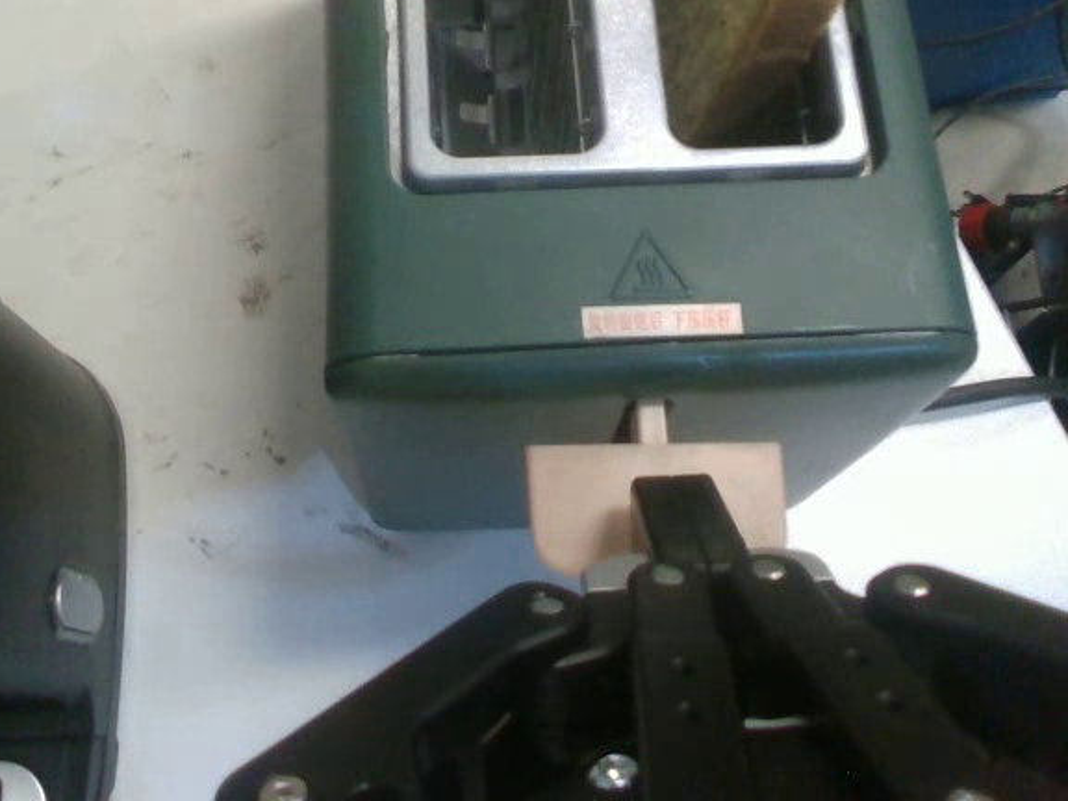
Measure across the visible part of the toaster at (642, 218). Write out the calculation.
Physical size ≈ 12.2 cm
Edges: (330, 220), (947, 217)
Size in the image = sqrt((947 - 330)^2 + (220 - 217)^2) = 617 px
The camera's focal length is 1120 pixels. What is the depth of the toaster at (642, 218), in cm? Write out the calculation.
Distance from the camera = focal length * physical size / size in the image = 1120 * 12.2 / 617 = 22.1 cm
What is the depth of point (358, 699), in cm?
11.7
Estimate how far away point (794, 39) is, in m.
0.24
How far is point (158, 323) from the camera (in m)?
0.38
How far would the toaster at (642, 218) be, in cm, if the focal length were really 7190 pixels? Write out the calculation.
Distance from the camera = focal length * physical size / size in the image = 7190 * 12.2 / 617 = 142.2 cm
